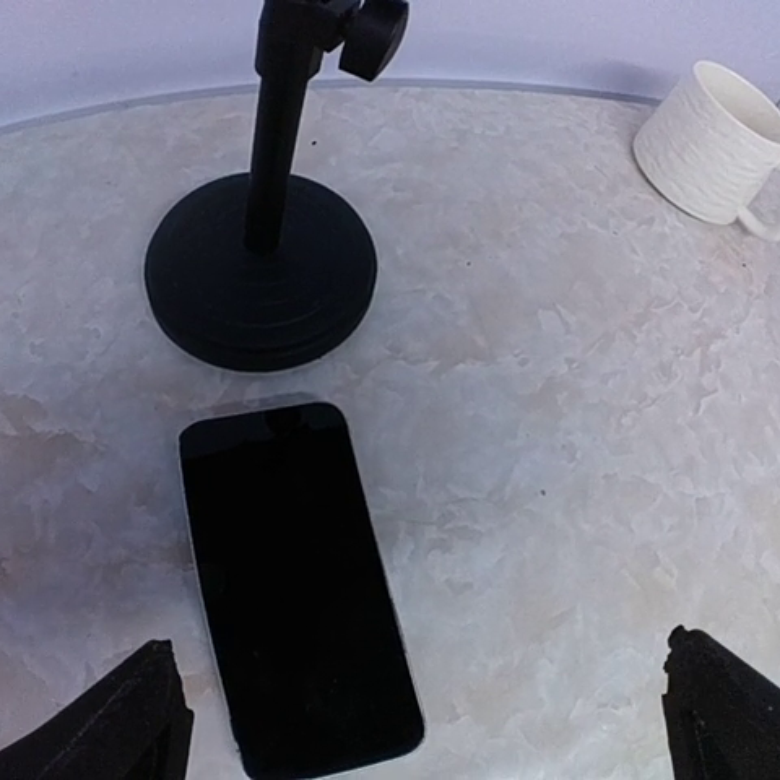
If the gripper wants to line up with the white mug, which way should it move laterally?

right

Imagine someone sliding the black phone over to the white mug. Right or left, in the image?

right

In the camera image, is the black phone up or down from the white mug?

down

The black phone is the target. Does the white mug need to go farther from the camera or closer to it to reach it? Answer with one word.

closer

